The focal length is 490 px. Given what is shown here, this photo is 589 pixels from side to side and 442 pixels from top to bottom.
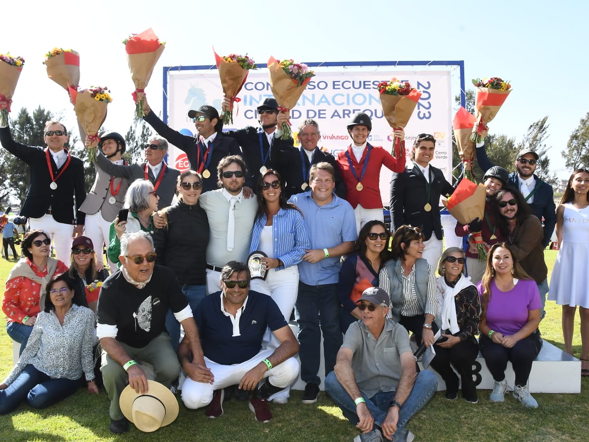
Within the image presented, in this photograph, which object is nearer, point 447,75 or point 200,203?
point 200,203

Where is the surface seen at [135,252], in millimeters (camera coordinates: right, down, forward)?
(-1198, 239, 3696)

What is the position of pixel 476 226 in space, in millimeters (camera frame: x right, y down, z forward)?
(1928, 58, 5161)

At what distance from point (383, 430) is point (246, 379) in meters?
1.09

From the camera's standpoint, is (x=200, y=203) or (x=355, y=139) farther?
(x=355, y=139)

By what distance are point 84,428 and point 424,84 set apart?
28.6 feet

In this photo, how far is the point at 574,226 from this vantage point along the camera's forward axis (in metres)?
5.20

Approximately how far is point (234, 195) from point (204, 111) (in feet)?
4.02

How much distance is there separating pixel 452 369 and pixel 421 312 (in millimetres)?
579

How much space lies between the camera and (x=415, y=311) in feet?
14.7

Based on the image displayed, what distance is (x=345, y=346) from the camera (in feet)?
12.1

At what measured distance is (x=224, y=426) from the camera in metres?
3.77

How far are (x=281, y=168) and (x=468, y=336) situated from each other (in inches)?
101

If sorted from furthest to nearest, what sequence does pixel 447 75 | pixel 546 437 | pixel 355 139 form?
1. pixel 447 75
2. pixel 355 139
3. pixel 546 437

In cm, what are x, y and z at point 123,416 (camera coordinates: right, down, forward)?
(-129, 147, 369)

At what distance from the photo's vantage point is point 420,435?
361 cm

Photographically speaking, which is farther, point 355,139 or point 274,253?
point 355,139

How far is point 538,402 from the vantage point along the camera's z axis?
423 cm

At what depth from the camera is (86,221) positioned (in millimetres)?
5778

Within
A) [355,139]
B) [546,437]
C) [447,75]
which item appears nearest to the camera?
[546,437]

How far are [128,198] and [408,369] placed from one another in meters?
2.82

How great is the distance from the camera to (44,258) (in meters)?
4.80

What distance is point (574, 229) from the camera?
205 inches
